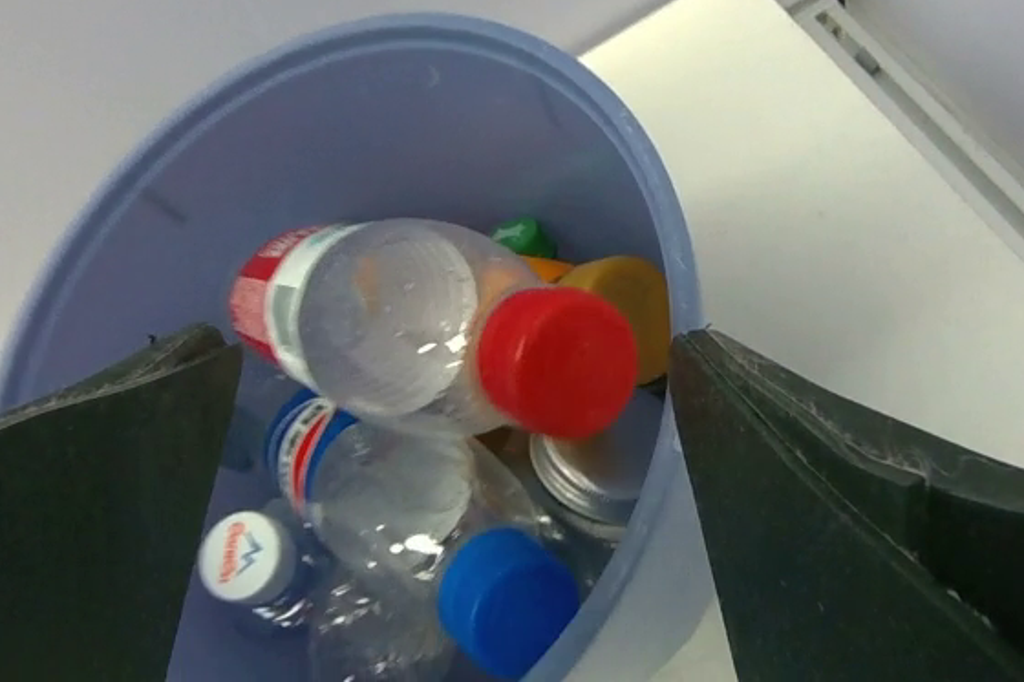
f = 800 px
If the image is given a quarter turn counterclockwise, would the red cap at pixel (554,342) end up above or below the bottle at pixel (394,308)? Above
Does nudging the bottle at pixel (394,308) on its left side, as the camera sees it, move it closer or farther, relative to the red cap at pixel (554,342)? Closer
